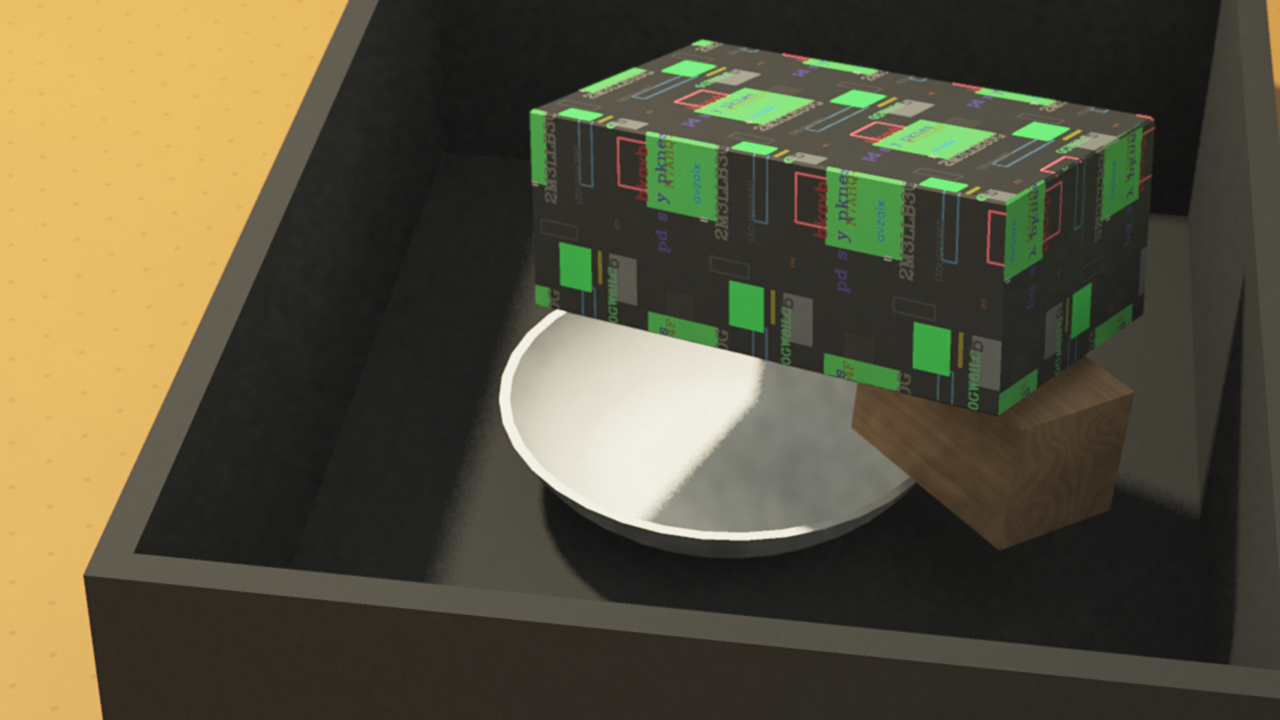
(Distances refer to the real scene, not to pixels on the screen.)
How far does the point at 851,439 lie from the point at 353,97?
0.641ft

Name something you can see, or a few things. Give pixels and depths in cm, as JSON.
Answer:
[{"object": "bowl", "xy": [691, 441], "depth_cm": 91.1}]

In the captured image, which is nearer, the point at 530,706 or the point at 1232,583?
the point at 530,706

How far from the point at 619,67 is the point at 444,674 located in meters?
0.39

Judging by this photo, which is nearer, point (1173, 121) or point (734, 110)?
point (734, 110)

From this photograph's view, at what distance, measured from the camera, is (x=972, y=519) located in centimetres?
82.5

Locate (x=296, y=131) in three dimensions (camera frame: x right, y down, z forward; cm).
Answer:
(-10.5, -7.0, 84.8)

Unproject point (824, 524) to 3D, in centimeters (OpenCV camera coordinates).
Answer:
(5.5, 4.9, 83.2)

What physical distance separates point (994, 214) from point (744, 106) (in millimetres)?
110

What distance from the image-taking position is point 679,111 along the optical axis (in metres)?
0.82

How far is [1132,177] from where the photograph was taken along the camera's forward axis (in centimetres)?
80.7

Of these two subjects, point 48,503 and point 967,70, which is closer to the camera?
point 48,503

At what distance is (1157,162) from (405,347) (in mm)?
286

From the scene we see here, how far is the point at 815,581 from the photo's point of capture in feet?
2.83

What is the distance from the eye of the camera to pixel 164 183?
1.05 meters

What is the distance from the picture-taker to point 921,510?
0.89 m

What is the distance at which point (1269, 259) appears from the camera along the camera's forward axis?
79.9 centimetres

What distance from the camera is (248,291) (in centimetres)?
77.9
